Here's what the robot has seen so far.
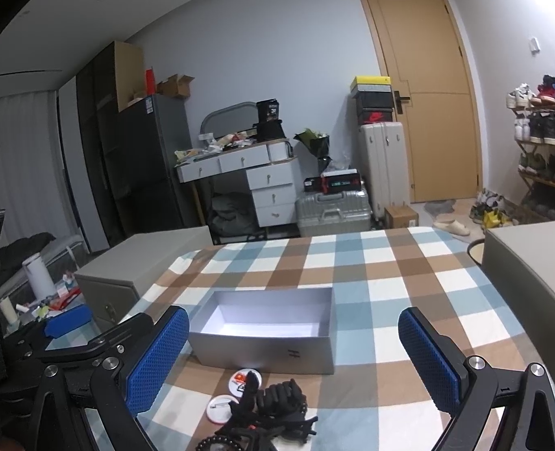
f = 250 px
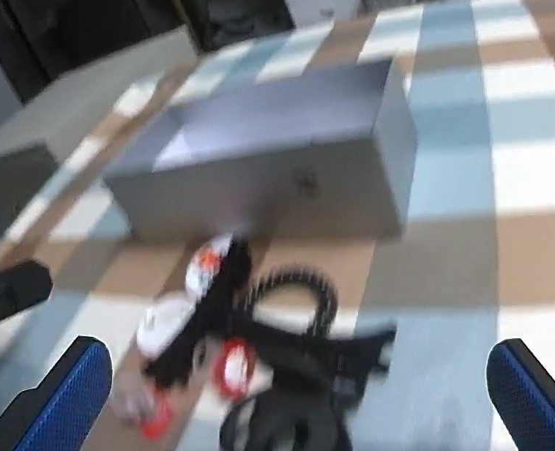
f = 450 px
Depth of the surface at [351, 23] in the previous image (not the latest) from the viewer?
1.62 m
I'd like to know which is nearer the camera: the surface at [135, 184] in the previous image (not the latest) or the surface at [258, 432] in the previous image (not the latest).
The surface at [258, 432] in the previous image (not the latest)
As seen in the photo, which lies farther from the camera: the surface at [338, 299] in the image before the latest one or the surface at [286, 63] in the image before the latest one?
The surface at [286, 63] in the image before the latest one
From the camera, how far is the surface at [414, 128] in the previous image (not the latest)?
1.83 m
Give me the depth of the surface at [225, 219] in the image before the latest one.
2.13 m
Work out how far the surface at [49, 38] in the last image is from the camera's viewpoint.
2.20 m
